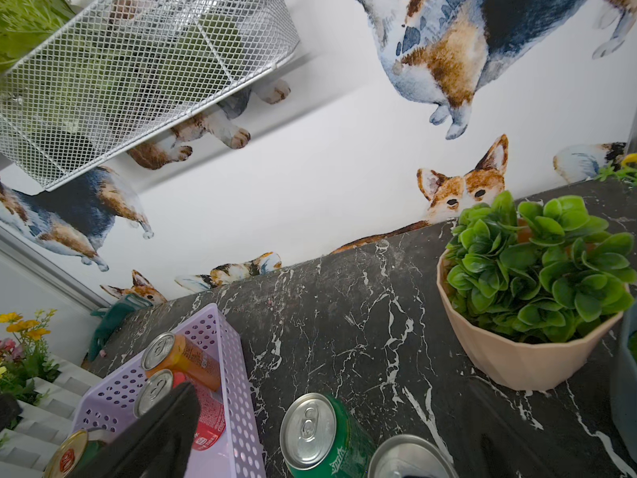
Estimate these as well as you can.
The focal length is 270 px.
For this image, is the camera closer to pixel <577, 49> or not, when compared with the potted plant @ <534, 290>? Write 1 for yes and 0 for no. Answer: 0
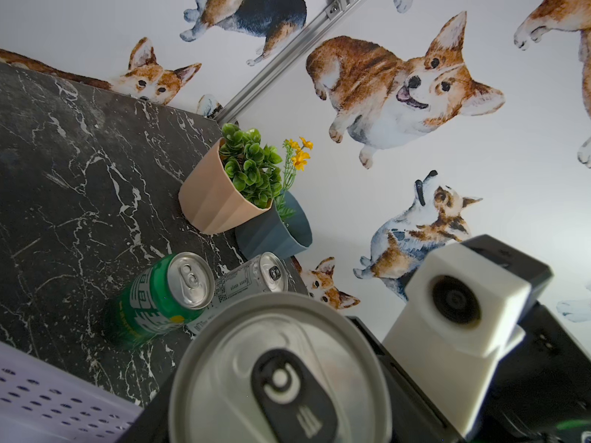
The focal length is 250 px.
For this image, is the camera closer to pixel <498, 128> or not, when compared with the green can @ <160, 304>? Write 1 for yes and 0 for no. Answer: 0
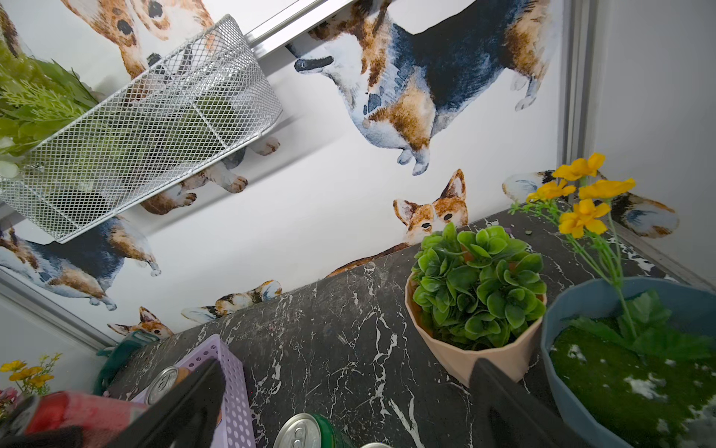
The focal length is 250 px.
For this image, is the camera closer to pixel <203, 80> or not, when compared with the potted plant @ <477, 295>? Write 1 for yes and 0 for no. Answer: 0
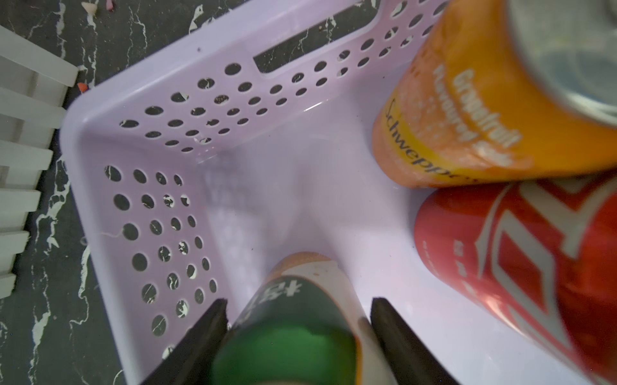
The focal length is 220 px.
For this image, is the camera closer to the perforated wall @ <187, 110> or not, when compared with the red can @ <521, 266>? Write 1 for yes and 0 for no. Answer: 0
